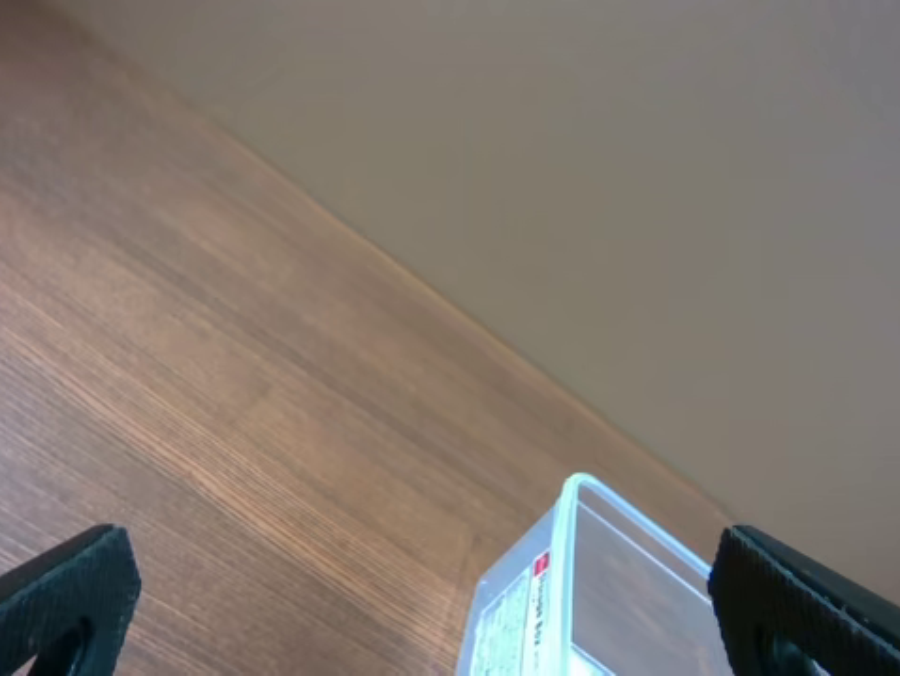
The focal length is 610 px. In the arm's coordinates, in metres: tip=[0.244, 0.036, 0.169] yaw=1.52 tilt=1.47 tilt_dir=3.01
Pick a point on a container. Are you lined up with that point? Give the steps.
Container: at (592, 603)
Spot straight below the gripper: below the picture
Error right in the picture ≈ 0.222 m
Error up in the picture ≈ 0.152 m
Picture right, in the arm's axes = (cos(yaw), sin(yaw)) = (cos(1.52), sin(1.52)) = (0.051, 0.999)
Picture up, in the arm's axes = (-sin(yaw), cos(yaw)) = (-0.999, 0.051)
Move = error right × picture right + error up × picture up = 0.222 × (0.051, 0.999) + 0.152 × (-0.999, 0.051) = (-0.141, 0.230) m
Target = tip + move = (0.244, 0.036) + (-0.141, 0.230) = (0.103, 0.266) m
Distance to move = √((-0.141)² + 0.230²) = 0.270 m
Lined up (within 0.02 m)? 0.270 ≥ 0.02, so no
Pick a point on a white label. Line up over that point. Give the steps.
White label: at (509, 639)
Spot straight below the gripper: below the picture
Error right in the picture ≈ 0.136 m
Error up in the picture ≈ 0.093 m
Picture right, in the arm's axes = (cos(yaw), sin(yaw)) = (cos(1.52), sin(1.52)) = (0.051, 0.999)
Picture up, in the arm's axes = (-sin(yaw), cos(yaw)) = (-0.999, 0.051)
Move = error right × picture right + error up × picture up = 0.136 × (0.051, 0.999) + 0.093 × (-0.999, 0.051) = (-0.086, 0.141) m
Target = tip + move = (0.244, 0.036) + (-0.086, 0.141) = (0.158, 0.177) m
Distance to move = √((-0.086)² + 0.141²) = 0.165 m
Lined up before the move (within 0.02 m)? 0.165 ≥ 0.02, so no
